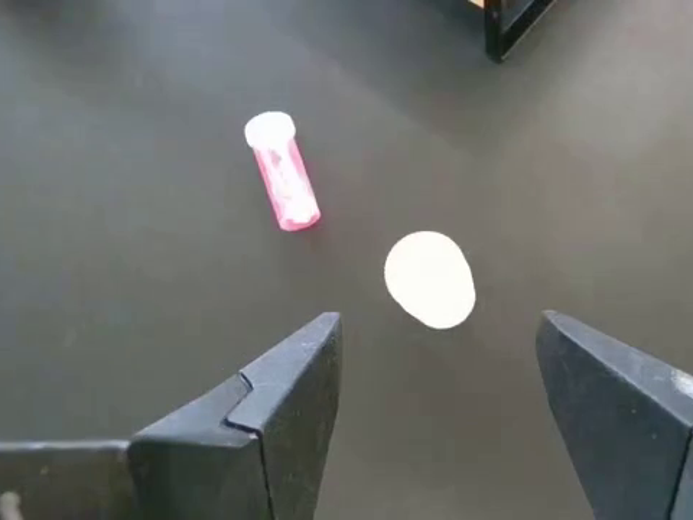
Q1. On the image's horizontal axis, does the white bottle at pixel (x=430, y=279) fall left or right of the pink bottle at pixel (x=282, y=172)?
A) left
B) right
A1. B

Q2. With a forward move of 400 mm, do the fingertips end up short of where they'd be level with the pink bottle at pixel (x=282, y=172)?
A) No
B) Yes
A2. A

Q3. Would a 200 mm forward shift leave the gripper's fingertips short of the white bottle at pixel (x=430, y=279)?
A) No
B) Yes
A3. A

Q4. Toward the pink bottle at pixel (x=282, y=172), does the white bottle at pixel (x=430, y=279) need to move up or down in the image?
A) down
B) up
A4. B

